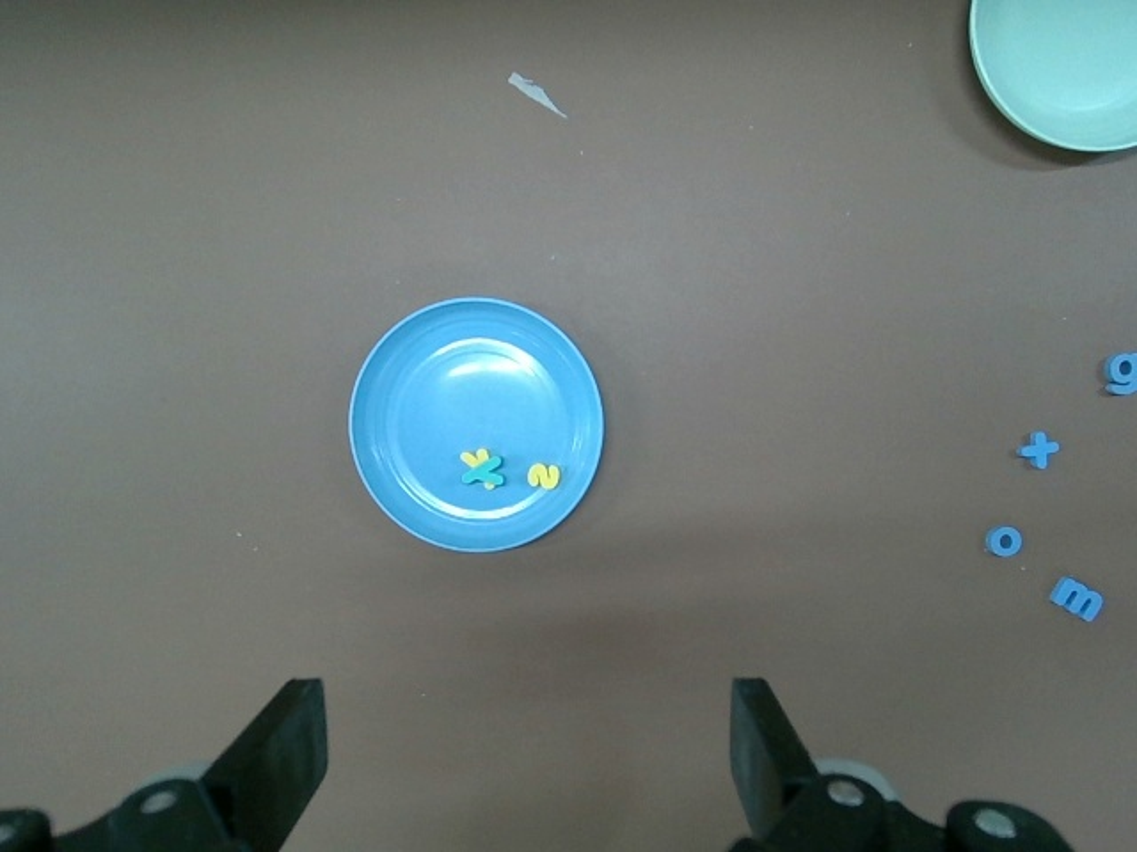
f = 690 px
Measured across, the blue plate located at (475, 391) comes to 7.7 in.
